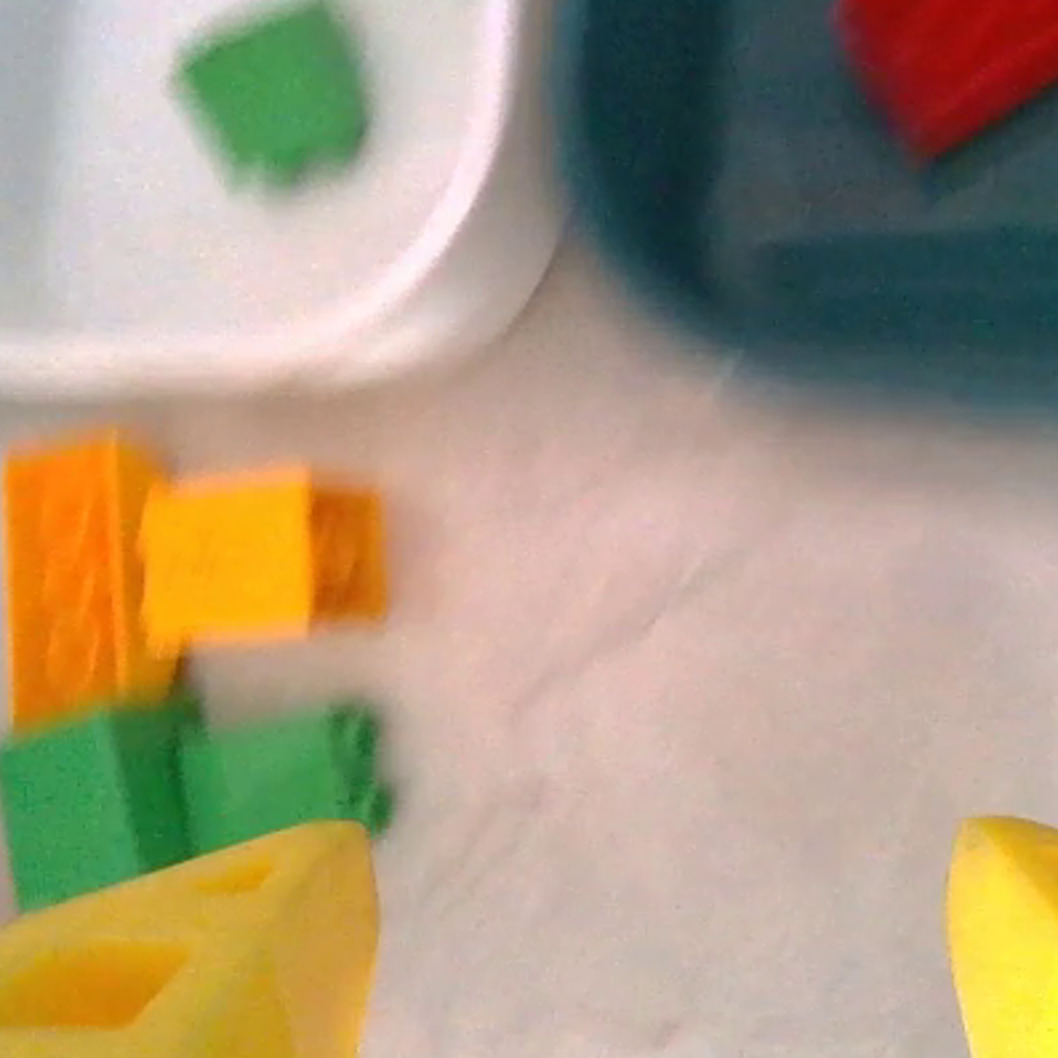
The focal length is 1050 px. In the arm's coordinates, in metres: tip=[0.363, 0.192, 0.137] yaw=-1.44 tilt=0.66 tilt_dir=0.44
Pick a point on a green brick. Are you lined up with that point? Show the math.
Green brick: at (86, 784)
Spot straight below the gripper: (796, 750)
Gap right in the image ~ -0.144 m
Gap up in the image ~ -0.007 m
Image right, in the arm's axes = (cos(yaw), sin(yaw)) = (cos(-1.44), sin(-1.44)) = (0.130, -0.991)
Image up, in the arm's axes = (-sin(yaw), cos(yaw)) = (0.991, 0.130)
Move = gap right * image right + gap up * image up = -0.144 * (0.130, -0.991) + (-0.007) * (0.991, 0.130) = (-0.026, 0.142) m
Goal = tip + move = (0.363, 0.192) + (-0.026, 0.142) = (0.337, 0.334) m
Length of the move = sqrt((-0.026)**2 + 0.142**2) = 0.144 m
Lined up (within 0.02 m)? 0.144 >= 0.02, so no
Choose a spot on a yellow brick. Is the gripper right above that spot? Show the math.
Yellow brick: at (265, 555)
Spot straight below the gripper: (796, 750)
Gap right in the image ~ -0.102 m
Gap up in the image ~ 0.040 m
Image right, in the arm's axes = (cos(yaw), sin(yaw)) = (cos(-1.44), sin(-1.44)) = (0.130, -0.991)
Image up, in the arm's axes = (-sin(yaw), cos(yaw)) = (0.991, 0.130)
Move = gap right * image right + gap up * image up = -0.102 * (0.130, -0.991) + 0.040 * (0.991, 0.130) = (0.026, 0.106) m
Goal = tip + move = (0.363, 0.192) + (0.026, 0.106) = (0.389, 0.298) m
Length of the move = sqrt(0.026**2 + 0.106**2) = 0.109 m
Lined up (within 0.02 m)? 0.109 >= 0.02, so no
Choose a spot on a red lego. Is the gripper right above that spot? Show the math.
Red lego: at (982, 11)
Spot straight below the gripper: (796, 750)
Gap right in the image ~ 0.043 m
Gap up in the image ~ 0.136 m
Image right, in the arm's axes = (cos(yaw), sin(yaw)) = (cos(-1.44), sin(-1.44)) = (0.130, -0.991)
Image up, in the arm's axes = (-sin(yaw), cos(yaw)) = (0.991, 0.130)
Move = gap right * image right + gap up * image up = 0.043 * (0.130, -0.991) + 0.136 * (0.991, 0.130) = (0.140, -0.025) m
Goal = tip + move = (0.363, 0.192) + (0.140, -0.025) = (0.503, 0.167) m
Length of the move = sqrt(0.140**2 + (-0.025)**2) = 0.142 m
Lined up (within 0.02 m)? 0.142 >= 0.02, so no
